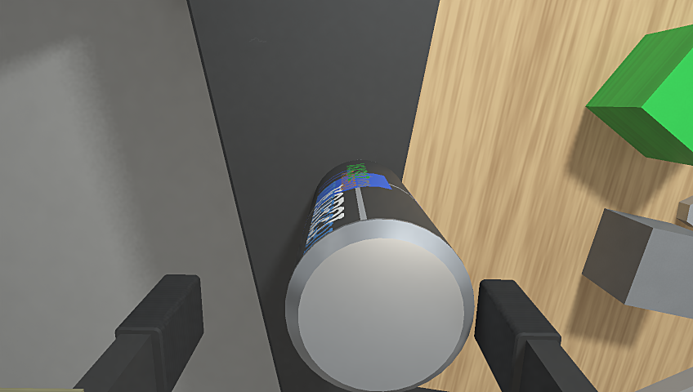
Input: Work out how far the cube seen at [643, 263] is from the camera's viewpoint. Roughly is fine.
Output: 22 cm
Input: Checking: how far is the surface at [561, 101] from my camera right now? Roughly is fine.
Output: 24 cm
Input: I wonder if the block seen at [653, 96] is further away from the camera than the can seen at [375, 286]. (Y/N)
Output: Y
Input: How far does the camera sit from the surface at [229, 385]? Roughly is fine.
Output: 95 cm
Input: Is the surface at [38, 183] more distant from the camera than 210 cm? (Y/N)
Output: N
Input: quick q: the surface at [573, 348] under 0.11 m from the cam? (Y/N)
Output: N
